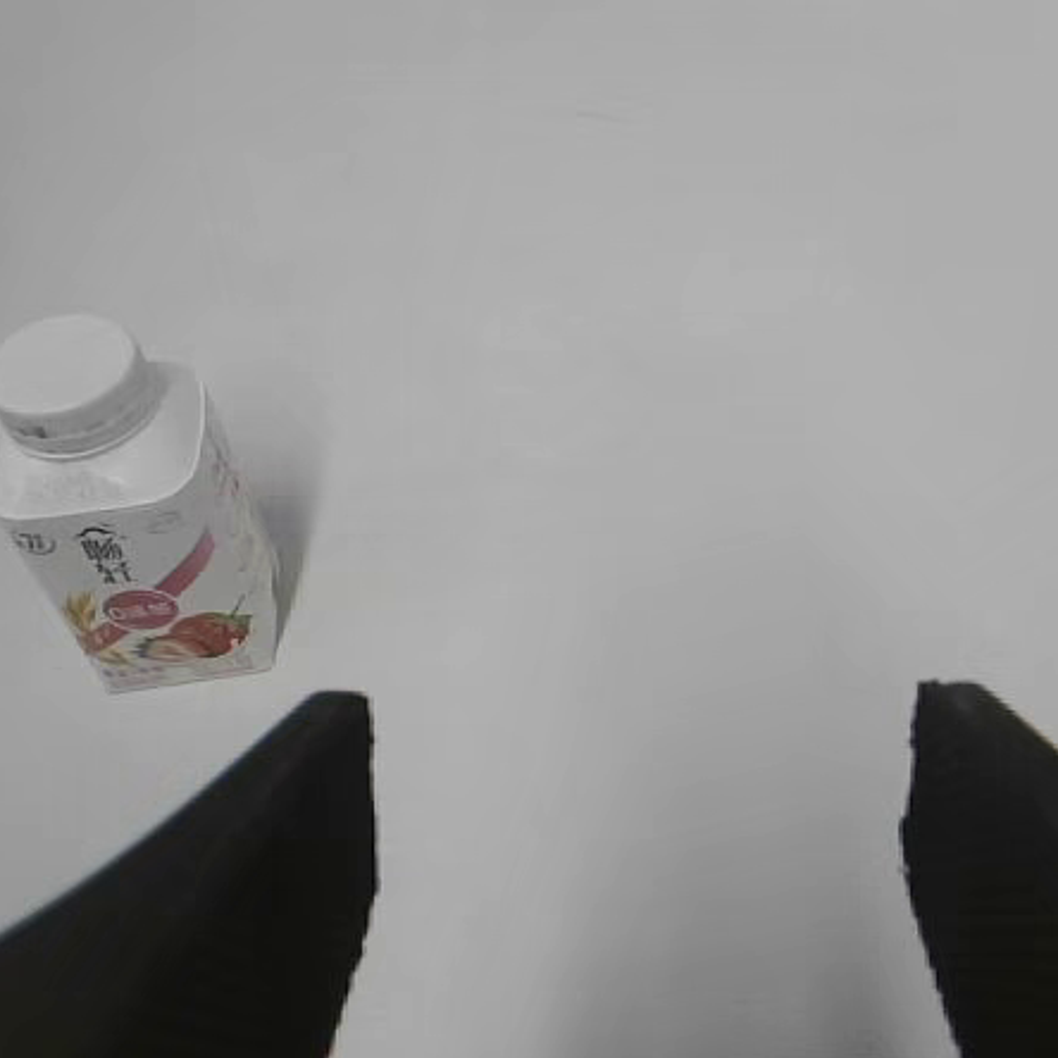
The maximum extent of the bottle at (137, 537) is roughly 12.2 cm.
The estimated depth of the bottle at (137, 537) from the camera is 31.8 cm.
